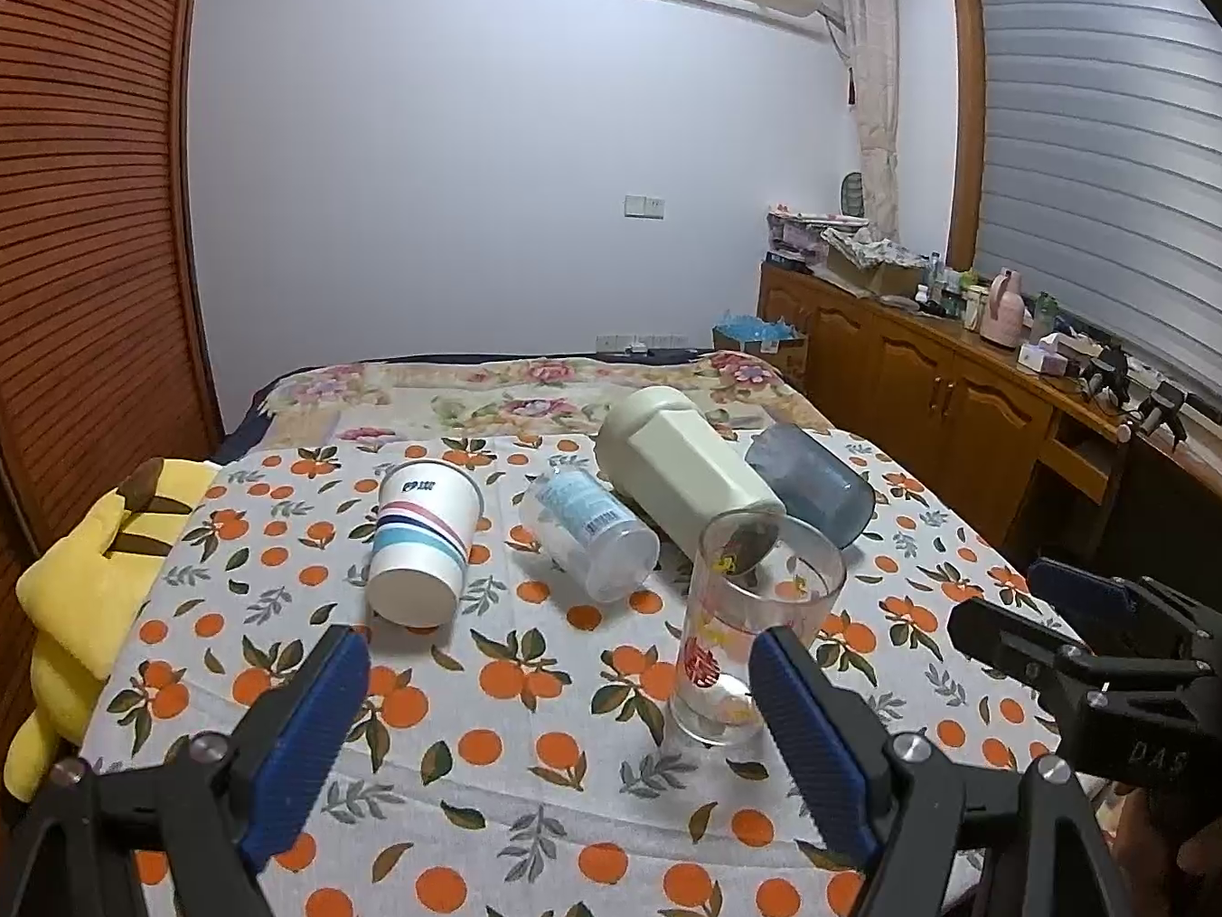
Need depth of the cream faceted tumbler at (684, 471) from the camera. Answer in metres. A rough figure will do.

0.35 metres

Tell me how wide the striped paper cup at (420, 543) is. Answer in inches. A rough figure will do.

2 inches

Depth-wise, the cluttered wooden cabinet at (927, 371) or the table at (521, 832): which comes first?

the table

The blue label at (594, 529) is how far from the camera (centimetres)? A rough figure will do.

32 centimetres

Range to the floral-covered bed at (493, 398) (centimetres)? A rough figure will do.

130 centimetres

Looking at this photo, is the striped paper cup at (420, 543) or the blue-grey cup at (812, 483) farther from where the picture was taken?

the blue-grey cup

